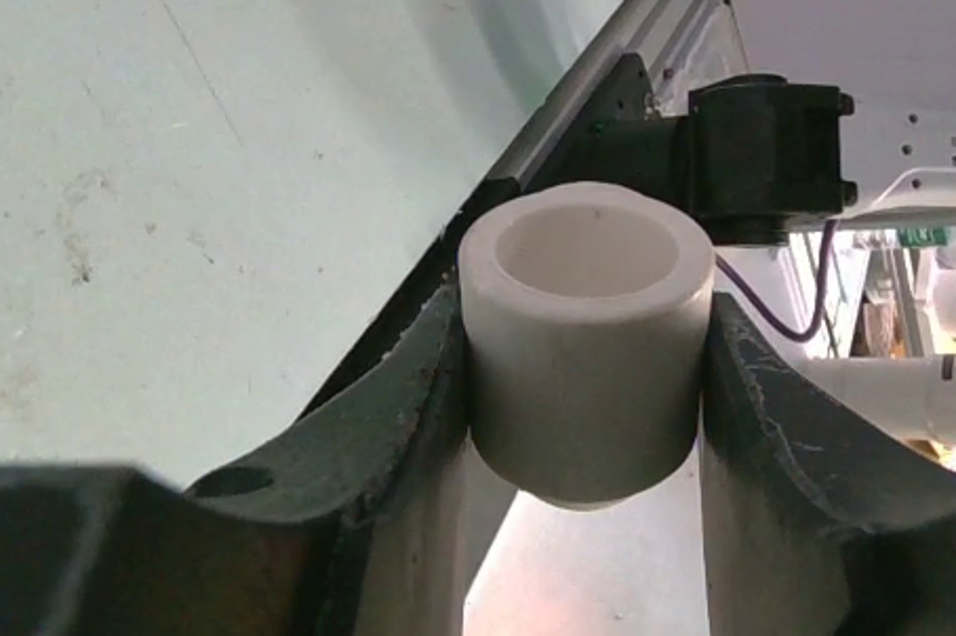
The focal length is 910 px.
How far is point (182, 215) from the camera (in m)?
0.304
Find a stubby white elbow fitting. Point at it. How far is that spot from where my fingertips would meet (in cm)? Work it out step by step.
Where the fingertips would meet: at (593, 308), depth: about 14.9 cm
Stubby white elbow fitting: at (586, 260), depth: about 13.1 cm
Ahead = object depth - fingertip depth = 13.1 - 14.9 = -1.8 cm
Right of the fingertips: about -0.1 cm
Down from the fingertips: about -0.9 cm
Total distance = sqrt(ahead^2 + right^2 + down^2) = sqrt((-1.8)^2 + (-0.1)^2 + (-0.9)^2) = 2.0 cm
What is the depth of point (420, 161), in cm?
41.6
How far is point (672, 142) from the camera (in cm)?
49.7
